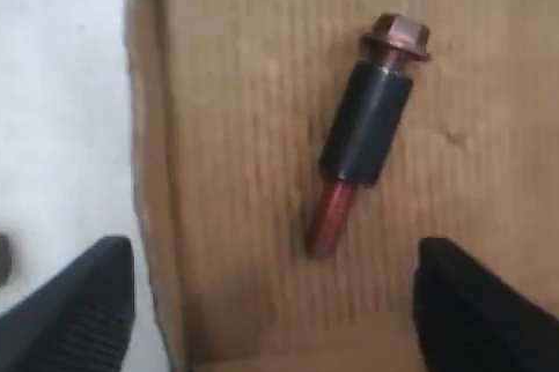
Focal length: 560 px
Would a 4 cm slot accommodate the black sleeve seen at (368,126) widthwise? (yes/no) yes
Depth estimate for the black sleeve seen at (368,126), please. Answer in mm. The depth is 157 mm.
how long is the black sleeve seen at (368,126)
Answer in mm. It measures roughly 33 mm.
